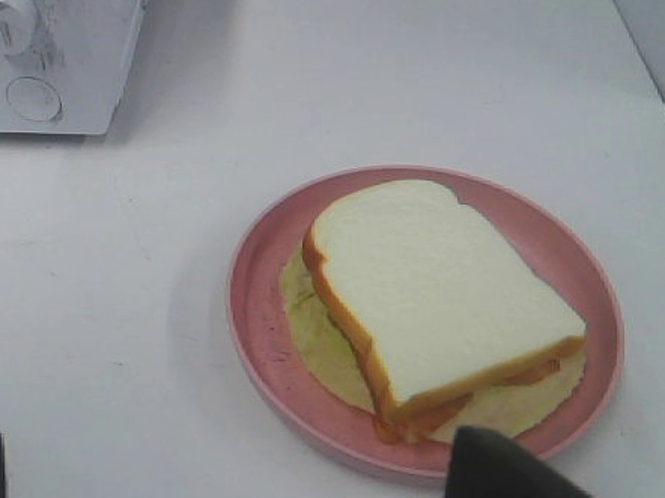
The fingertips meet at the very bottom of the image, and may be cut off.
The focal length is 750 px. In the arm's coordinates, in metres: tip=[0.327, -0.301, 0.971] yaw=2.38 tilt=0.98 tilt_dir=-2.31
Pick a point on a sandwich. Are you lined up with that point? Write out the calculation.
Sandwich: pixel (440, 303)
Where the gripper would land if lowered straight down: below the picture
Gap right in the picture ~ 0.110 m
Gap up in the picture ~ 0.170 m
Picture right, in the arm's axes = (cos(yaw), sin(yaw)) = (cos(2.38), sin(2.38)) = (-0.724, 0.690)
Picture up, in the arm's axes = (-sin(yaw), cos(yaw)) = (-0.690, -0.724)
Move = gap right * picture right + gap up * picture up = 0.110 * (-0.724, 0.690) + 0.170 * (-0.690, -0.724) = (-0.197, -0.047) m
New position = tip + move = (0.327, -0.301) + (-0.197, -0.047) = (0.130, -0.348) m
Length of the move = sqrt((-0.197)**2 + (-0.047)**2) = 0.203 m
Lined up (within 0.02 m)? 0.203 >= 0.02, so no
